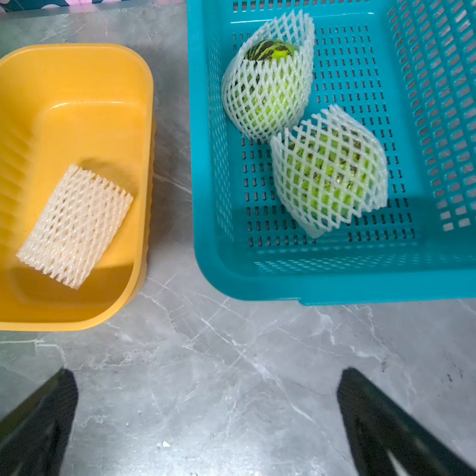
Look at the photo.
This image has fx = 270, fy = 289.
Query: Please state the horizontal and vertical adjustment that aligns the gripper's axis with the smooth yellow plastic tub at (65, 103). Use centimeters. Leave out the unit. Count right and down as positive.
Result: (-16.0, -7.5)
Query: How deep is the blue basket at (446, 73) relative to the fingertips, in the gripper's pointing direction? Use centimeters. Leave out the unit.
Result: 22.9
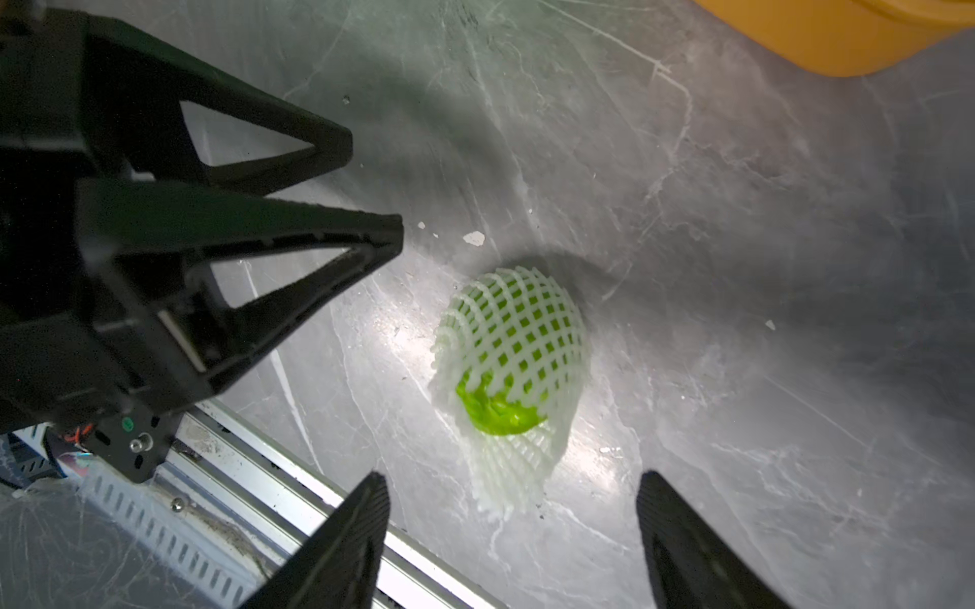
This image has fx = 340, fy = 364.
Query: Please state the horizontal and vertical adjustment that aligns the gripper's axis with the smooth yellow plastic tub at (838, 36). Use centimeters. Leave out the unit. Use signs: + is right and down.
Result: (14.2, -11.6)
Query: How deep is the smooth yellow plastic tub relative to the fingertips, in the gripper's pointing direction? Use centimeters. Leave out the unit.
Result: 11.5
